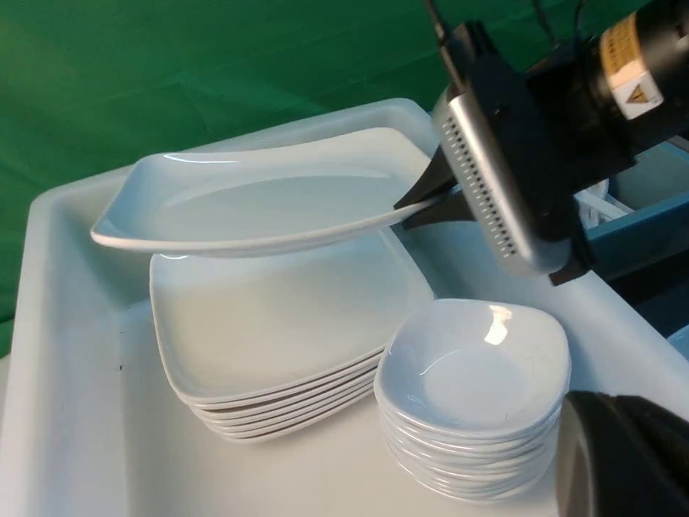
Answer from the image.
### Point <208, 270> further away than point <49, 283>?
Yep

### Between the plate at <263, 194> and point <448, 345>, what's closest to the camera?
Point <448, 345>

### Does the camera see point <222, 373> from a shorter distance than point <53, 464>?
Nope

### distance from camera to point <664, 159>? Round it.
About 0.68 meters

